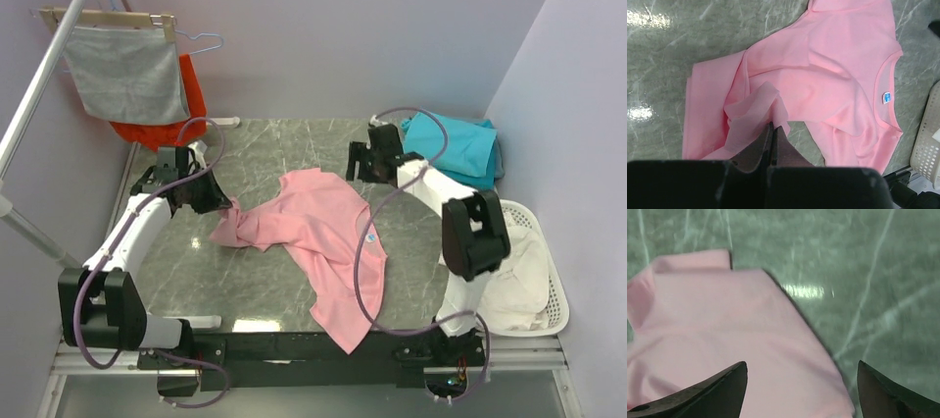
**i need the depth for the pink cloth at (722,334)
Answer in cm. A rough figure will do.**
25cm

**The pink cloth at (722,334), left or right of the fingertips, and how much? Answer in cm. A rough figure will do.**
9cm to the left

